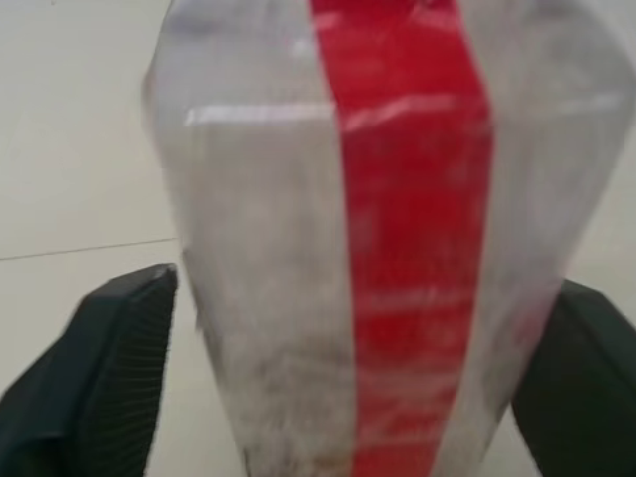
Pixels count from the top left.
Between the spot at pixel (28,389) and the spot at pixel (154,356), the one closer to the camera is the spot at pixel (28,389).
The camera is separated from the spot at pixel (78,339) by 6.6 centimetres.
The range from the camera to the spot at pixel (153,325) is 8.2 centimetres.
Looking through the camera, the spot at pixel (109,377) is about 6.4 centimetres away.
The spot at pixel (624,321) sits 7.2 centimetres from the camera.
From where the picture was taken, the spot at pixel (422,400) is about 6.6 centimetres away.
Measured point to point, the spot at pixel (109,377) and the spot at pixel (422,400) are 4.0 centimetres apart.
